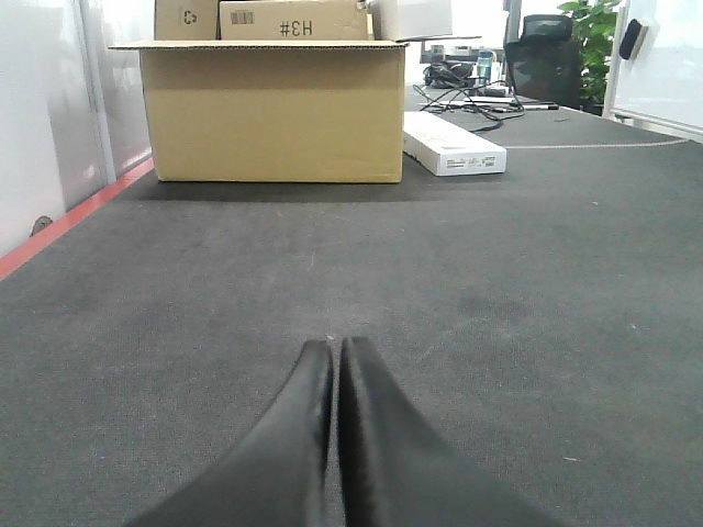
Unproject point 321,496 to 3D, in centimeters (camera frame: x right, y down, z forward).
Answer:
(-0.2, 3.3, 7.0)

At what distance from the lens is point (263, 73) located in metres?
0.914

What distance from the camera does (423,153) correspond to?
1115 mm

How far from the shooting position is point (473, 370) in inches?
17.14

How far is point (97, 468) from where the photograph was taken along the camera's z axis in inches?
13.42

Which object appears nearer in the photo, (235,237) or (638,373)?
(638,373)

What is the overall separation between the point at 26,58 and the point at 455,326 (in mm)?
713

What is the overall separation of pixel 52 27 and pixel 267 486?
984 mm

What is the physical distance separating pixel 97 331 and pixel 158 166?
0.539 m

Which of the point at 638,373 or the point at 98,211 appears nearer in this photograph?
the point at 638,373

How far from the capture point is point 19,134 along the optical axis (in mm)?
761

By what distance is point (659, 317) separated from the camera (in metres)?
0.513

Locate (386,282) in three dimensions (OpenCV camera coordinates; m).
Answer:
(0.052, 0.048, 0.592)

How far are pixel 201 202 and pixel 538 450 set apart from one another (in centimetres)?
66.8

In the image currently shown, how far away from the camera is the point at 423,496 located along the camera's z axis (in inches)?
2.50

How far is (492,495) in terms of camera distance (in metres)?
0.065

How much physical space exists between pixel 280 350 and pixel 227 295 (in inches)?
4.94

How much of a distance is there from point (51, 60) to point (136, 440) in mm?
717

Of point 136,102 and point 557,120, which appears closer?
point 136,102

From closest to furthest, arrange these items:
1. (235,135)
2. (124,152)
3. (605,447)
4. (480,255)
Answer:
(605,447) → (480,255) → (235,135) → (124,152)

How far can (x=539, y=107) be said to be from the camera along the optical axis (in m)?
1.939

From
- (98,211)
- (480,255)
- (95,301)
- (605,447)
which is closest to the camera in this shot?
(605,447)

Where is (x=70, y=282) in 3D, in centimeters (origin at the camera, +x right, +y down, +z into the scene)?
(-29.1, 4.7, 59.7)
